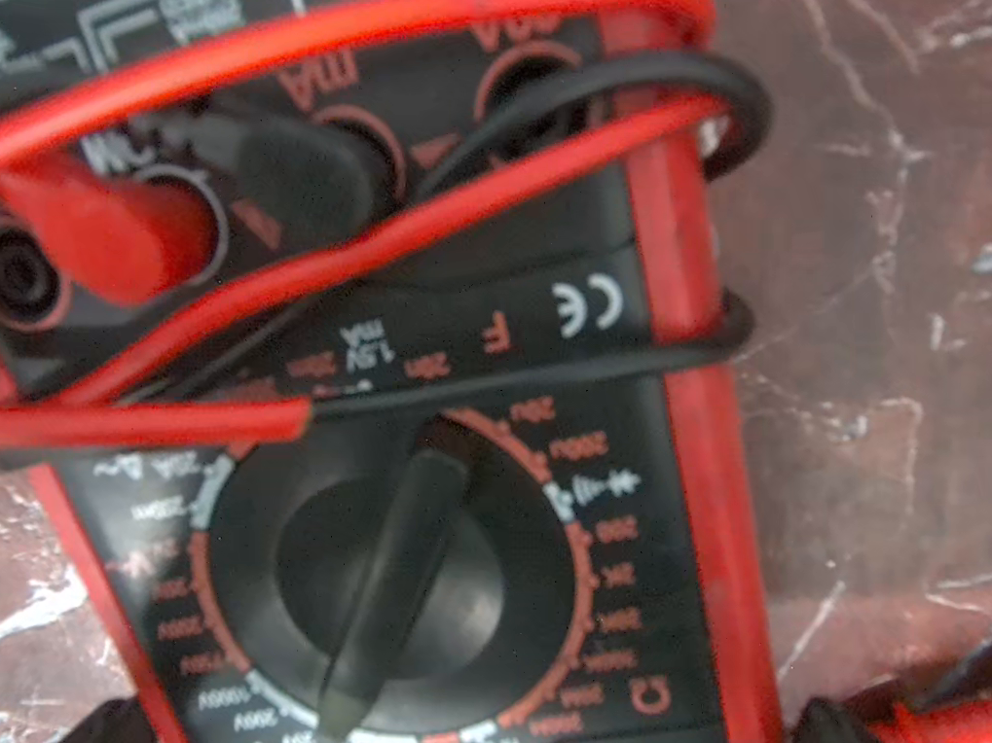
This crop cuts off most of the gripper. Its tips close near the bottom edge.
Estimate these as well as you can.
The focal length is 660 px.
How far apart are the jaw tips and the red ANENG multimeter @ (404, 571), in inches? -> approx. 1.3 in
